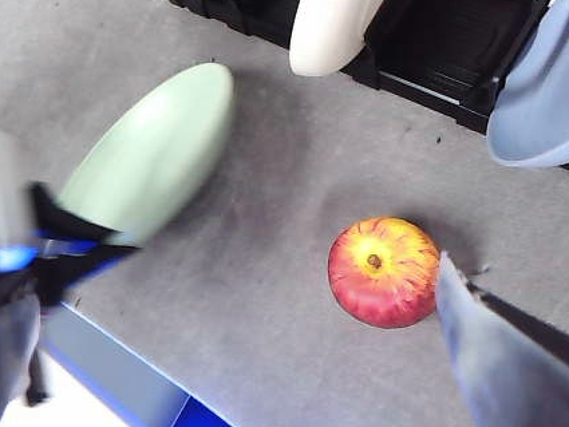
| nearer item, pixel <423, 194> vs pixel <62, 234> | pixel <62, 234> |
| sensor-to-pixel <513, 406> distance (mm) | 110 |
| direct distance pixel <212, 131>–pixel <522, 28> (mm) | 230 |
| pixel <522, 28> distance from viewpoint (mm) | 407 |
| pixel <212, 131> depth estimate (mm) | 467 |
